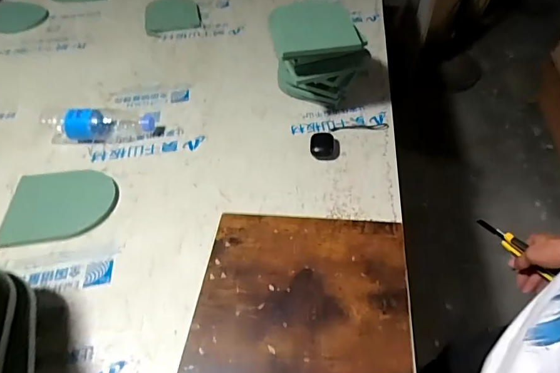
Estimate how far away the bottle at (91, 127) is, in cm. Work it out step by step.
Edges: (40, 122), (156, 122)
Real size ≈ 24.1 cm
Size in pixels = 156 - 40 = 116 px
Focal length ≈ 410 px
Distance from the camera = focal length · real size / size in pixels = 410 · 24.1 / 116 = 85.2 cm
